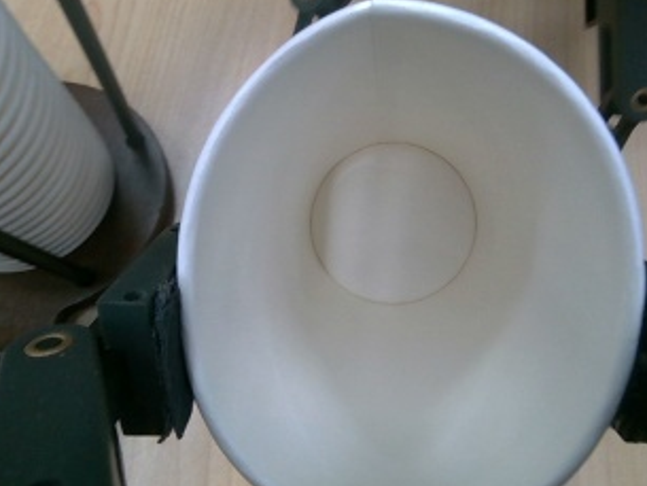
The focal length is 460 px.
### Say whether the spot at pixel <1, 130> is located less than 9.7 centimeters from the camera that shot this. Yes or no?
no

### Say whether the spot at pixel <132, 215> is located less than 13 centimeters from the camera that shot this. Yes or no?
no

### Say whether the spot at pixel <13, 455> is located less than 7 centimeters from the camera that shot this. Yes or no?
yes

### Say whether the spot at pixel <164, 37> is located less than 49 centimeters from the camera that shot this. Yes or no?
yes

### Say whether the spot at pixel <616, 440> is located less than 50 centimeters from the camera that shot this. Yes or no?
yes

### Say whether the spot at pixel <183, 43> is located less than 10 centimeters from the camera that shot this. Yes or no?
no

